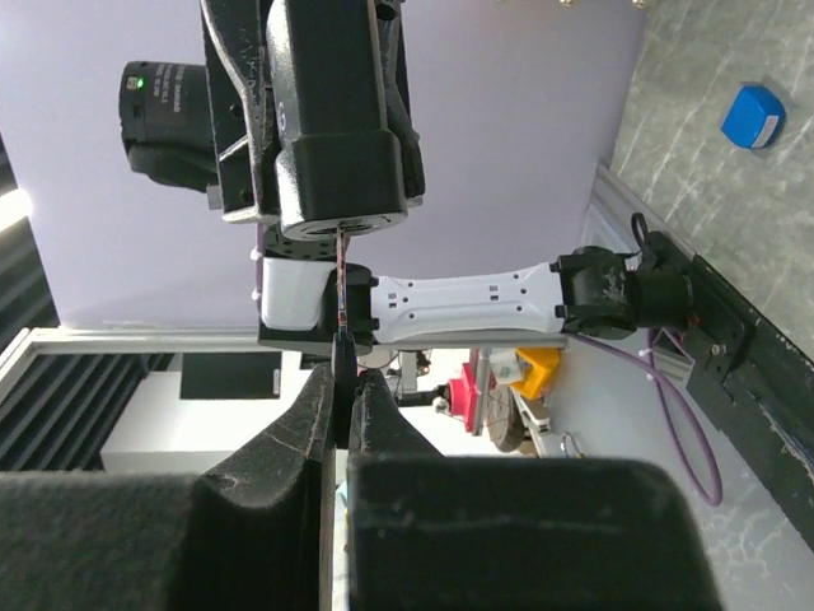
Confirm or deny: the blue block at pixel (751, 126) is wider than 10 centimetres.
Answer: No.
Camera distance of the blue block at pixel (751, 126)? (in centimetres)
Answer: 46.8 centimetres.
